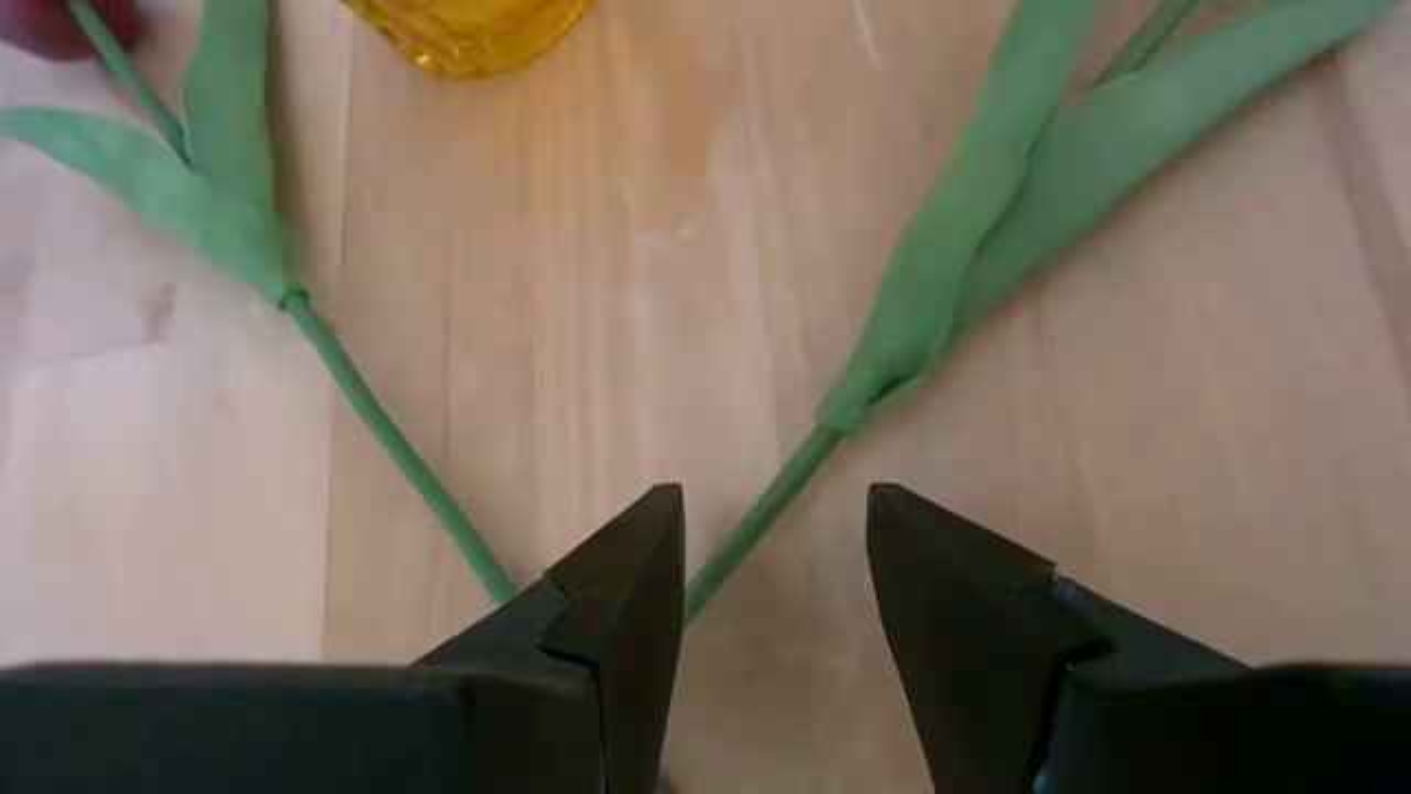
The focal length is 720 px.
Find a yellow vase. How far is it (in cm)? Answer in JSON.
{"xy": [464, 36], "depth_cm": 14.9}
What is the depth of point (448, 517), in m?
0.138
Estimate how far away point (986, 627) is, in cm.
7.0
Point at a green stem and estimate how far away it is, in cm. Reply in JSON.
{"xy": [320, 334], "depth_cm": 15.6}
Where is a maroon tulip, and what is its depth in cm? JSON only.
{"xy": [56, 45], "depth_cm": 18.6}
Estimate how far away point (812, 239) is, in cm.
13.7
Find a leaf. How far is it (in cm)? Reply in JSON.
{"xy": [223, 223], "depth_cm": 16.3}
